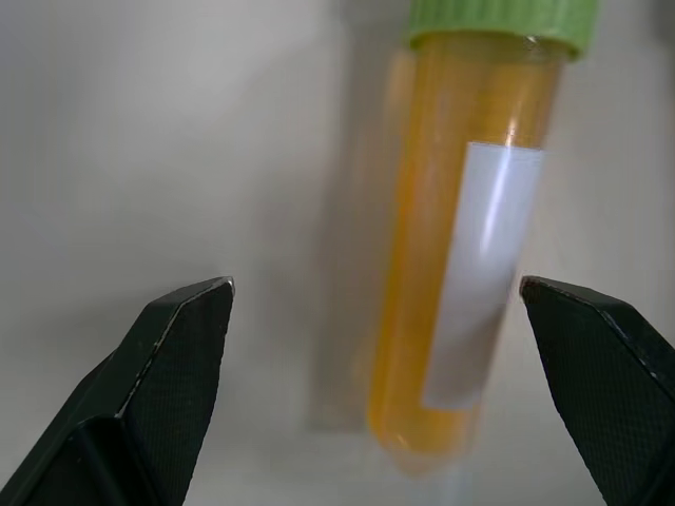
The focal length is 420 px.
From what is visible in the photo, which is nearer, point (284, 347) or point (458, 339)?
point (458, 339)

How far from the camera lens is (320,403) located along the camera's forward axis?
11.8cm

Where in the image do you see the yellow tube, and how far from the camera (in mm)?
(454,274), 88 mm

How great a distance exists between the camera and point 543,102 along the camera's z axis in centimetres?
8.2

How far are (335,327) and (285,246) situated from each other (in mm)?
26

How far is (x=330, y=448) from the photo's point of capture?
0.12 metres

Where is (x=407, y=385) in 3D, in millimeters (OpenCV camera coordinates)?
(16, 31, 97)

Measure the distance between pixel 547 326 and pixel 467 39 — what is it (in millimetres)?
58

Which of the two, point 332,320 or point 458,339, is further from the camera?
point 332,320

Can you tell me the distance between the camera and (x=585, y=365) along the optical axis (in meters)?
0.07

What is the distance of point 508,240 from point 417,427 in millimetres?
48

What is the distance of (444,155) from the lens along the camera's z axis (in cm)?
8.3

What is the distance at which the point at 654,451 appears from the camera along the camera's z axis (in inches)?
2.38

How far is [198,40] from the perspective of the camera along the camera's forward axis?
9.4 cm

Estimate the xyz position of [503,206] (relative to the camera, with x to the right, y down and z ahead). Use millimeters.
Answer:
(33, -9, 84)

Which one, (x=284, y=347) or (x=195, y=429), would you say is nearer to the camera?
(x=195, y=429)

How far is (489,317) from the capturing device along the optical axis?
0.09 m
